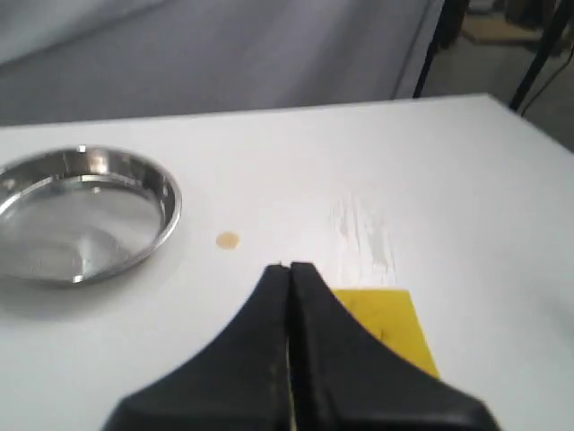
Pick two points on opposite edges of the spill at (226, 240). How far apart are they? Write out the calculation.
Real size ≈ 2.8 cm
Edges: (216, 240), (239, 240)
Size in the image = 239 - 216 = 23 px
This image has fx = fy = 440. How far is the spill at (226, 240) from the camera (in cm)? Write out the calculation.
Distance = focal length × real size / size in the image = 440 × 2.8 / 23 = 53.6 cm
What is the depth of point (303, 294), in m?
0.095
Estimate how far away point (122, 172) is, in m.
0.598
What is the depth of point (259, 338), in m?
0.077
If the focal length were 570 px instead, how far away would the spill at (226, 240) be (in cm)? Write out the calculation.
Distance = focal length × real size / size in the image = 570 × 2.8 / 23 = 69.4 cm
